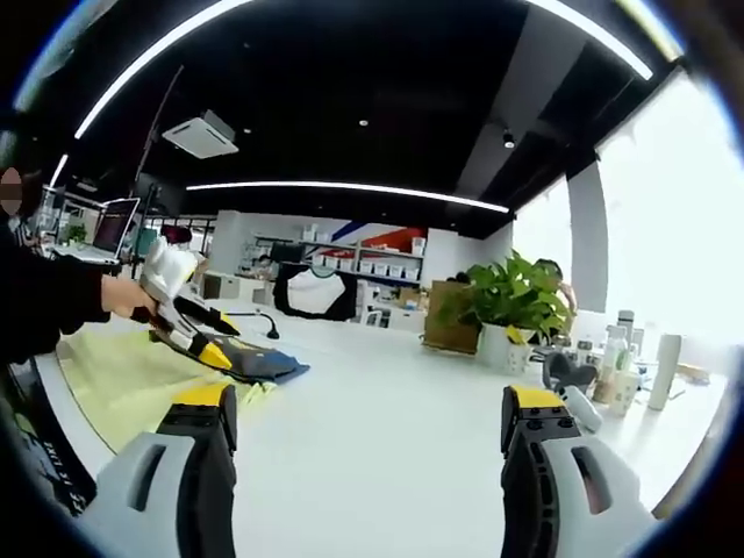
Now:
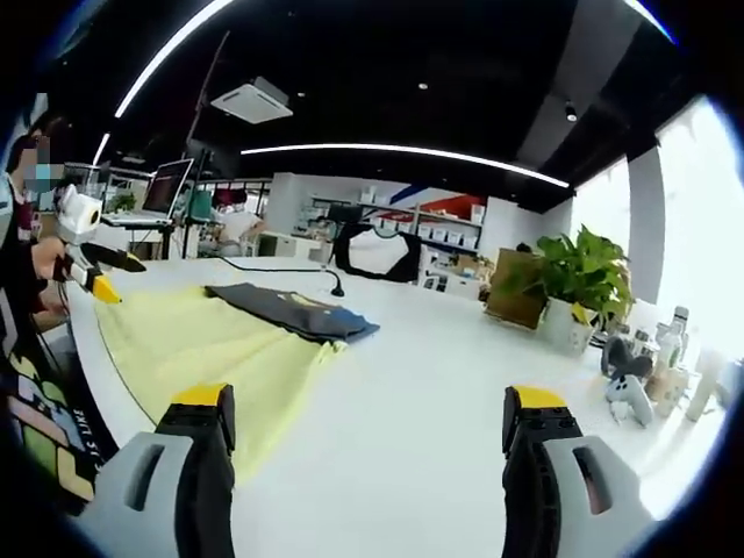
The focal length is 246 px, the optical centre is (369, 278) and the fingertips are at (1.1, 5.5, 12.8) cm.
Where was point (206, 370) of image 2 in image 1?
[153, 408]
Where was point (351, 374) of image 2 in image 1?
[282, 413]
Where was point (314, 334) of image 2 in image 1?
[246, 376]
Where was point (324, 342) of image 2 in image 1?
[255, 383]
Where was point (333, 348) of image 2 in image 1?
[262, 388]
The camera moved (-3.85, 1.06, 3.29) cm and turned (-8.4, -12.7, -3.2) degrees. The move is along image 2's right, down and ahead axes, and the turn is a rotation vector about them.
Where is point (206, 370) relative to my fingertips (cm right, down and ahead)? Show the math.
Same point in image 1: (153, 408)
Lens distortion: too large to triangulate
Estimated depth ≈ 20.1 cm
Right of the camera ≈ -16.9 cm
Down from the camera ≈ 9.6 cm
From the fingertips = (right, down, depth) - fingertips = (-16.9, 9.6, 20.1) - (1.1, 5.5, 12.8) = (-18.0, 4.1, 7.3) cm
Between the fingers? no
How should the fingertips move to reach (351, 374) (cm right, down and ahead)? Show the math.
Same point in image 1: (282, 413)
Lens distortion: too large to triangulate
Estimated depth ≈ 28.1 cm
Right of the camera ≈ -2.1 cm
Down from the camera ≈ 11.7 cm
From the fingertips = (right, down, depth) - fingertips = (-2.1, 11.7, 28.1) - (1.1, 5.5, 12.8) = (-3.2, 6.2, 15.3) cm
Between the fingers? no
